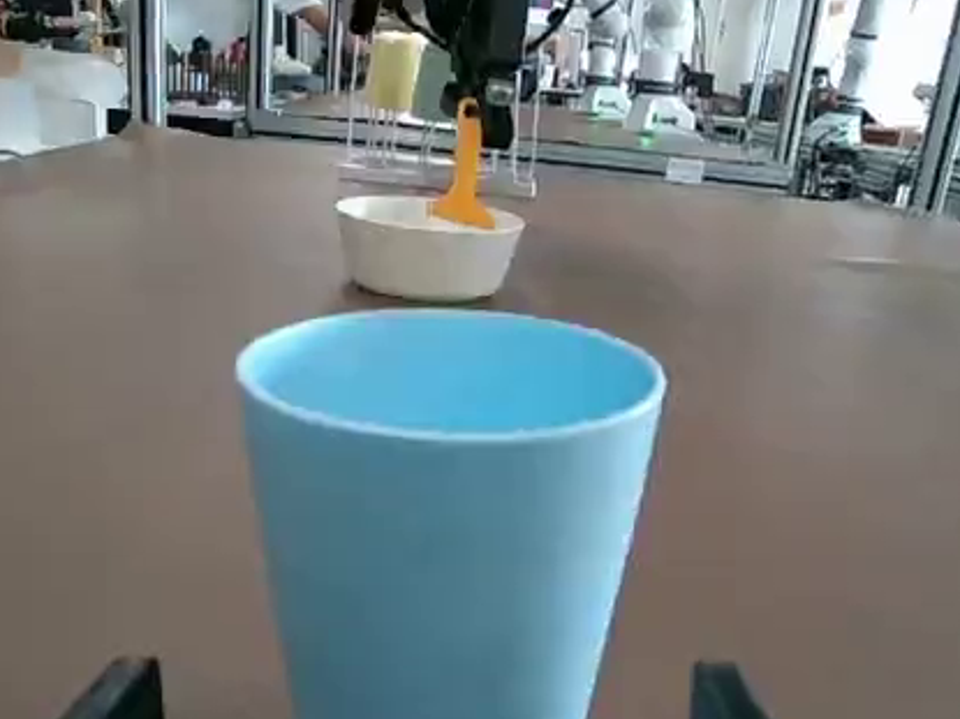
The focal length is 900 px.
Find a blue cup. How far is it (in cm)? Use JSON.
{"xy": [447, 565], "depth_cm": 13.5}
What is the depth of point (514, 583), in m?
0.14
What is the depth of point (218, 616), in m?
0.22
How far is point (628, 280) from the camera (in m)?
0.65
